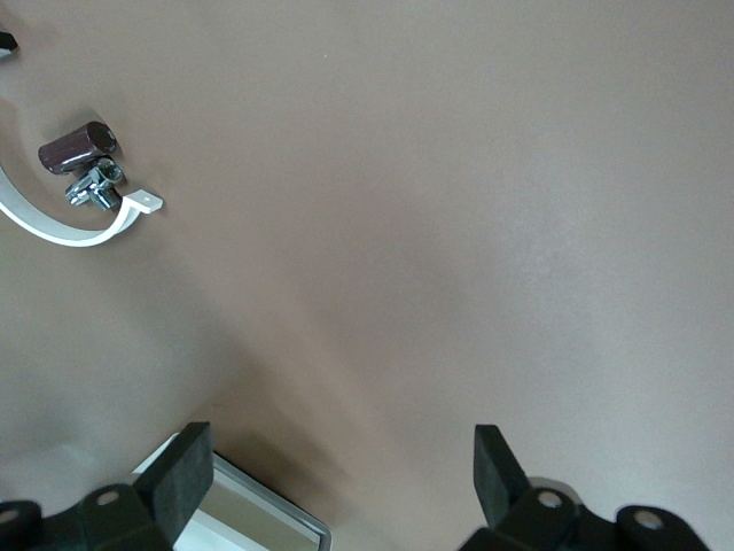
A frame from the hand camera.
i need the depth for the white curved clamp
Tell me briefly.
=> The white curved clamp appears at a camera distance of 44.1 cm.
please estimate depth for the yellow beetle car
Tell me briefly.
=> The camera can't see the yellow beetle car from here.
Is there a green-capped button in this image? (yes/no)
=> No
